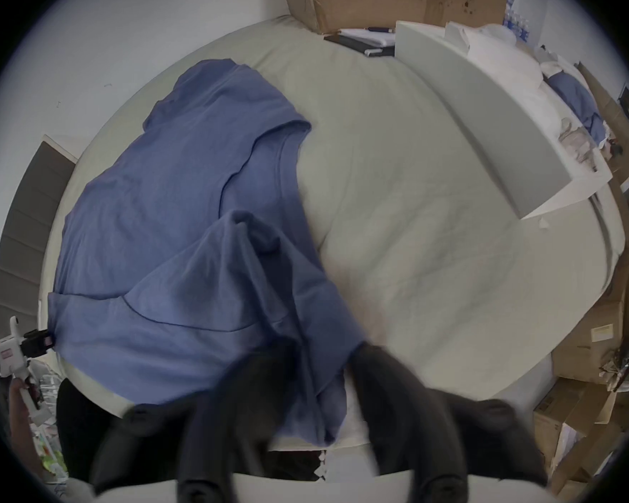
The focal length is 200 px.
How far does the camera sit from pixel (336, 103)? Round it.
7 inches
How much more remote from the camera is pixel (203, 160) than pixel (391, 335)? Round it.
2 inches
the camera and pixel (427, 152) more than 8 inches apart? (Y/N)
N
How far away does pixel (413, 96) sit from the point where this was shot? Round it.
6 inches
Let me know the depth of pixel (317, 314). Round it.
4 inches
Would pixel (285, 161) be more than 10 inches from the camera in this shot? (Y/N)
N
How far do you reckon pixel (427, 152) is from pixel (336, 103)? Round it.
4 inches
